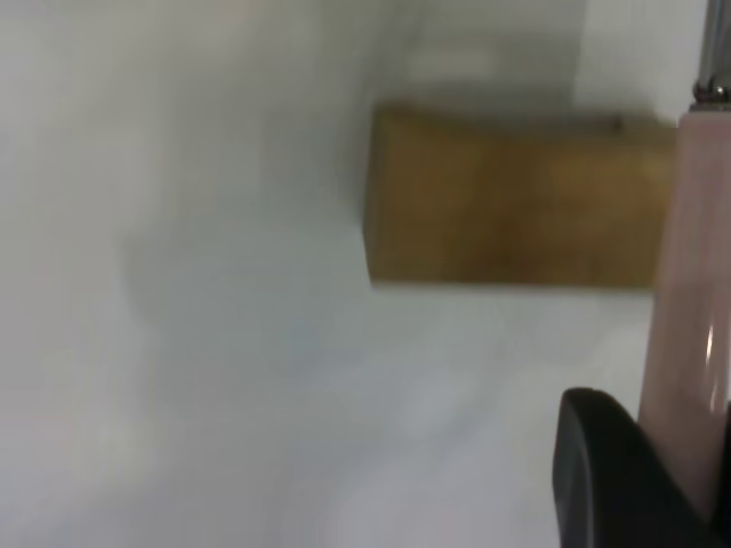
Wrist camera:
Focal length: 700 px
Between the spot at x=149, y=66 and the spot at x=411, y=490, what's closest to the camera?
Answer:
The spot at x=149, y=66.
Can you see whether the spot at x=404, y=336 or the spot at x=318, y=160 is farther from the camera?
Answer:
The spot at x=404, y=336.
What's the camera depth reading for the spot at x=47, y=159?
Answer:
17.7 cm.
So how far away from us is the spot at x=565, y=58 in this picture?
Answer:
17.5 cm.
